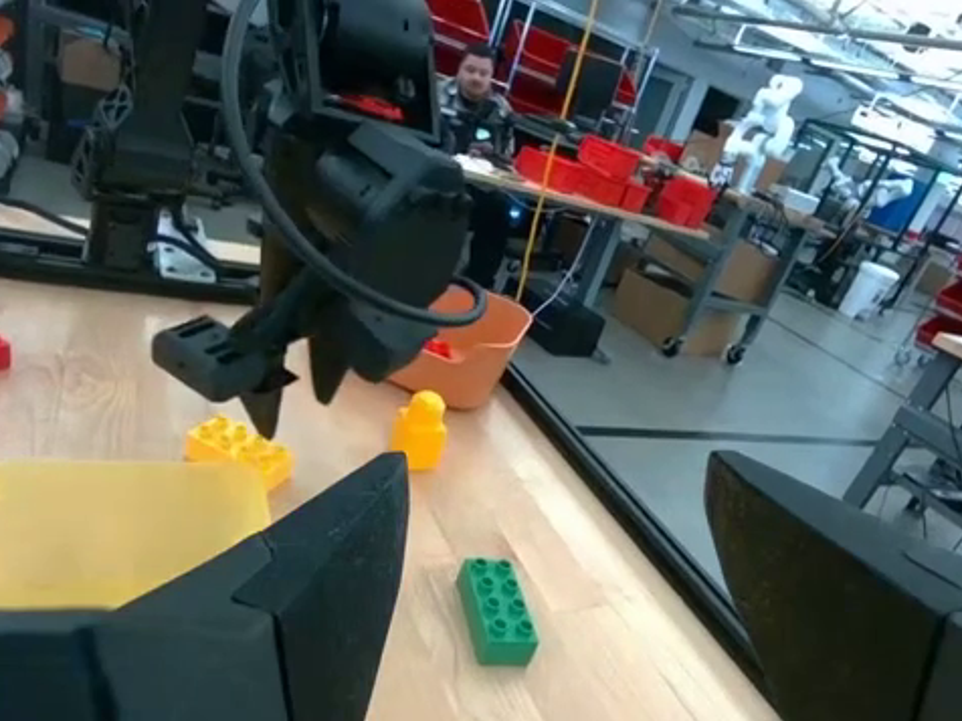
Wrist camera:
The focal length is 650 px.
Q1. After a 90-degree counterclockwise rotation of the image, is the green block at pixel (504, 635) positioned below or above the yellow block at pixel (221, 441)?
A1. above

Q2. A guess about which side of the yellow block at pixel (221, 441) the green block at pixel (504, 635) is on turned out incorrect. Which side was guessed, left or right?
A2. left

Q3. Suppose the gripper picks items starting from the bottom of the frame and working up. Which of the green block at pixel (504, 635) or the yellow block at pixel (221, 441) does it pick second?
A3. the yellow block

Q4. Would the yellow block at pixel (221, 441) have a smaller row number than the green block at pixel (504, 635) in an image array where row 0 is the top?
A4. yes

